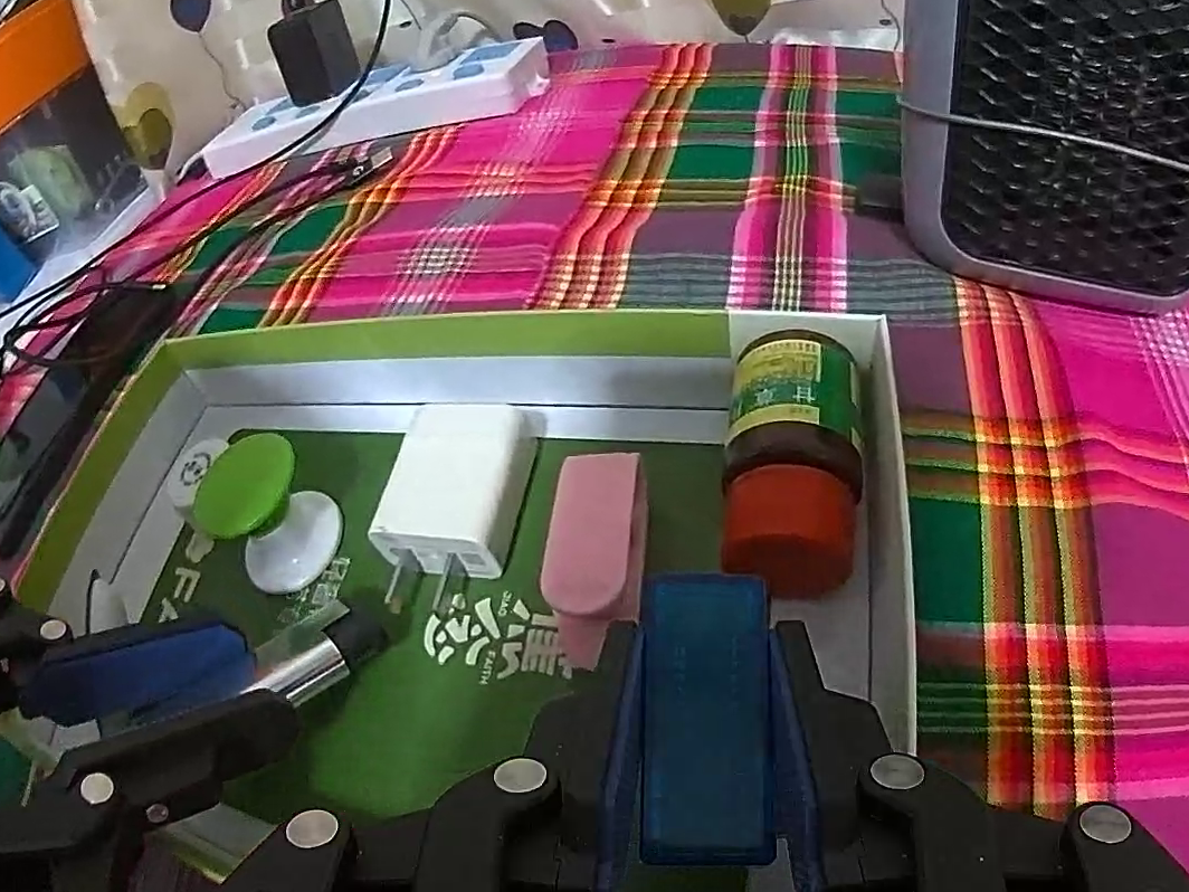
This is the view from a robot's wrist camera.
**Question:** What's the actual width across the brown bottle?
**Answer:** 3 cm

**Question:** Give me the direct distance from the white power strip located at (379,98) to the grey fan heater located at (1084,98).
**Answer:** 37 cm

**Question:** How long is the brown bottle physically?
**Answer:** 6 cm

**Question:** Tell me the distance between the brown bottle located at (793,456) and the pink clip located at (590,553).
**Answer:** 5 cm

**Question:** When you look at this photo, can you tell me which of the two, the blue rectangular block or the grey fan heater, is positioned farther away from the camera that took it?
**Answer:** the grey fan heater

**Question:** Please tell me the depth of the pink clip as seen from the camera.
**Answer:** 14 cm

